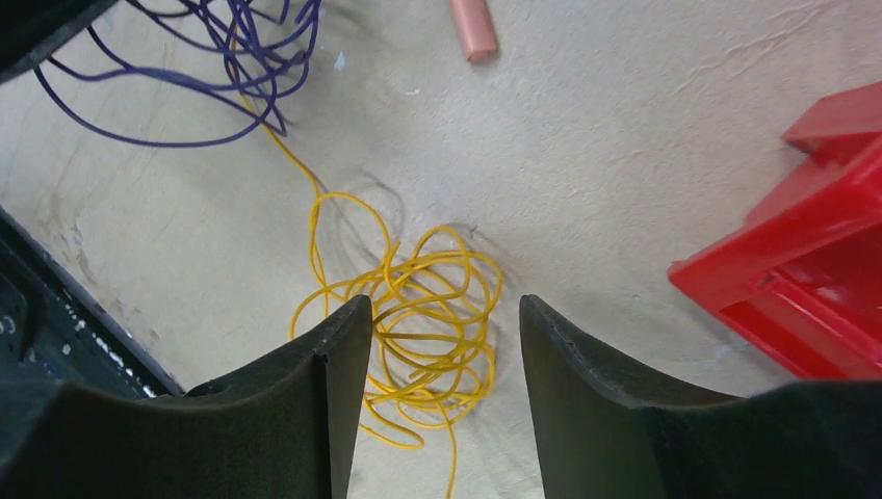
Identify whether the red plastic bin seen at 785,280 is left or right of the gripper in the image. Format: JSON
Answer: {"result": "right"}
